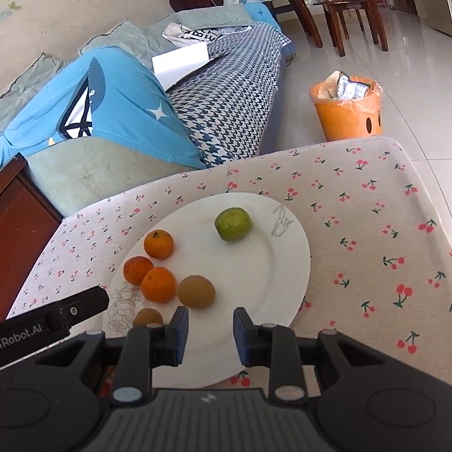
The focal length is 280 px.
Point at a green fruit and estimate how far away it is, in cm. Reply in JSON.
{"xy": [233, 225], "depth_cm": 24.1}
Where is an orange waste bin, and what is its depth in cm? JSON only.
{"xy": [347, 111], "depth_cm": 53.2}
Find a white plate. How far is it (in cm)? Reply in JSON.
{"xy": [249, 281], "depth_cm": 22.1}
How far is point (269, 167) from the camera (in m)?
0.32
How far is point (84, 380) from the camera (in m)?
0.06
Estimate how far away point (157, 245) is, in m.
0.28
